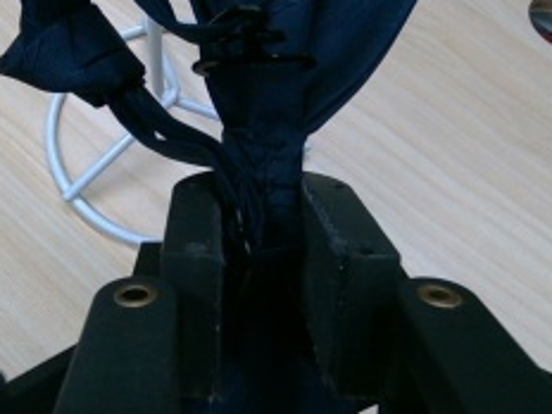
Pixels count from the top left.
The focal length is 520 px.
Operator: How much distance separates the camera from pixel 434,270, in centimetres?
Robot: 26.9 centimetres
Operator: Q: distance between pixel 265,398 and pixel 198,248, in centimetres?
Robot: 3.3 centimetres
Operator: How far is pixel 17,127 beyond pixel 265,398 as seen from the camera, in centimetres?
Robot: 16.5 centimetres
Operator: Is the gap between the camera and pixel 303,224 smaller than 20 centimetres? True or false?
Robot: true
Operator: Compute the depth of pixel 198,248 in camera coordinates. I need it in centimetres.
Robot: 7.6 centimetres
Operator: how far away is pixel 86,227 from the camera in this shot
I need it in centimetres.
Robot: 24.5 centimetres
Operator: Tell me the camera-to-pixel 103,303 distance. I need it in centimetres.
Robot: 6.7 centimetres
